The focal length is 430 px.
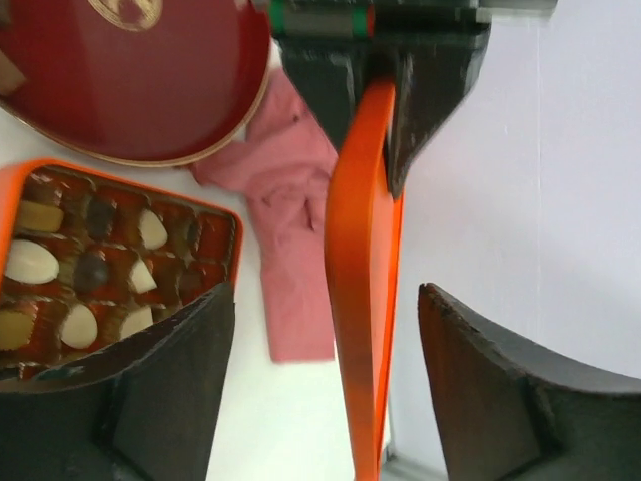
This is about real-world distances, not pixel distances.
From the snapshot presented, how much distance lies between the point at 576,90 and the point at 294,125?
32.9cm

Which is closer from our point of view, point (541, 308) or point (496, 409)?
point (496, 409)

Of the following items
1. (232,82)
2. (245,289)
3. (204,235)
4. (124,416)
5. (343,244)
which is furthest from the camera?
(245,289)

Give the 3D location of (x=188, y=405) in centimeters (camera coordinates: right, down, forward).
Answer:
(-2.8, 3.6, 9.4)

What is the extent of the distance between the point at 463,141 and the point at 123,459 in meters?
0.588

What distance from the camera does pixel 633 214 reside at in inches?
19.26

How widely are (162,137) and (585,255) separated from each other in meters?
0.503

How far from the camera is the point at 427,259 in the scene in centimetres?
66.0

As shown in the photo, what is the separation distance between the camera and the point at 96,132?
34.6cm

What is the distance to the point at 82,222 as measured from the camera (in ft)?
1.042

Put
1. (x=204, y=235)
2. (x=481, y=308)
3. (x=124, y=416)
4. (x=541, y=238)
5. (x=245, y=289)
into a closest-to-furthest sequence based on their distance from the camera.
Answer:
(x=124, y=416) < (x=204, y=235) < (x=245, y=289) < (x=541, y=238) < (x=481, y=308)

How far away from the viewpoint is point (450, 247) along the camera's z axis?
63.3 cm

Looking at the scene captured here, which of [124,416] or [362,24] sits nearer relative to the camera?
[124,416]

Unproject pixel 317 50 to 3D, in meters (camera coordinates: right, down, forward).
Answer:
(-0.001, -0.054, 0.123)

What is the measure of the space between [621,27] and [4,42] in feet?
1.862

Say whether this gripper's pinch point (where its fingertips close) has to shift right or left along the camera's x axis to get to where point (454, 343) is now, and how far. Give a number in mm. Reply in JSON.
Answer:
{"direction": "right", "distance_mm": 29}

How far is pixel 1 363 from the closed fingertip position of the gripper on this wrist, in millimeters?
253

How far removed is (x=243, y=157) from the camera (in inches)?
16.55

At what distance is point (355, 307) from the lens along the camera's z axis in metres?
0.113

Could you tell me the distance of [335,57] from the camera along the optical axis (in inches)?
4.86

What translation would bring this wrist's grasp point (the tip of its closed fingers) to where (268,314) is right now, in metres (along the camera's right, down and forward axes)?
(-0.061, 0.068, 0.354)

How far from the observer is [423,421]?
745mm

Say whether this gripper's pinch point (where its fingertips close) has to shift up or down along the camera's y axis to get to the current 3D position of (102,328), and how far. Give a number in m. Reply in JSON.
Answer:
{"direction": "down", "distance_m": 0.051}

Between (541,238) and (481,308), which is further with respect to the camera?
(481,308)

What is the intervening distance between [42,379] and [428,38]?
0.115 m

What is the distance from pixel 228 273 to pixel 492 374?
1.123 feet

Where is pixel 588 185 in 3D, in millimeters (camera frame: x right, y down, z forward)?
(321, -65, 509)
